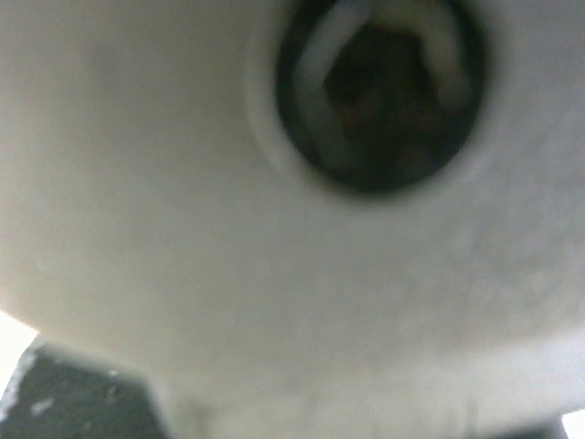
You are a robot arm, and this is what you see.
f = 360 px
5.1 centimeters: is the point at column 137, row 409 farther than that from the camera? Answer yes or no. no
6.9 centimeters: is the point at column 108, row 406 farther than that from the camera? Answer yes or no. no
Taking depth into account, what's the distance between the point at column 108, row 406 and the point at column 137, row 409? 0.1 inches
